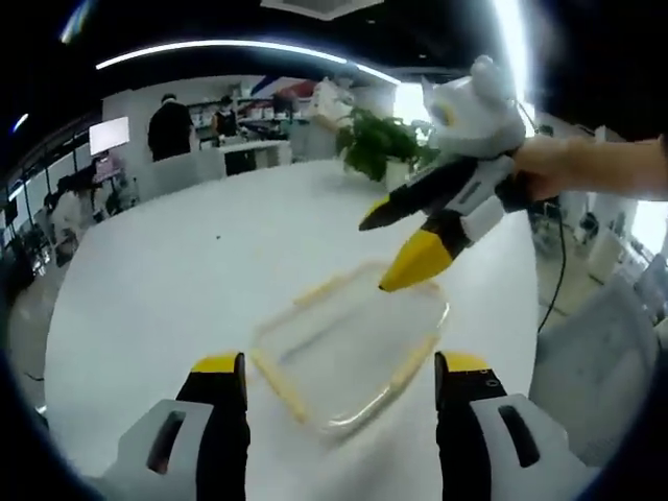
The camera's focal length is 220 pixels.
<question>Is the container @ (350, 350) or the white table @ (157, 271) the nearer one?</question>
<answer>It looks like the container is nearer.</answer>
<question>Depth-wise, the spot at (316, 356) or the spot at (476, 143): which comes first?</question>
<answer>The spot at (476, 143) sits closer.</answer>
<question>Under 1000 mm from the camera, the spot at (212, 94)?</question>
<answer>no</answer>
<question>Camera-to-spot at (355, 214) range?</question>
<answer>Depth: 558 mm.</answer>
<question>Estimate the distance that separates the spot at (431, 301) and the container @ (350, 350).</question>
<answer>~146 mm</answer>
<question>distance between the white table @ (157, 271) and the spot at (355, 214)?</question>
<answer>Looks like 477 mm.</answer>
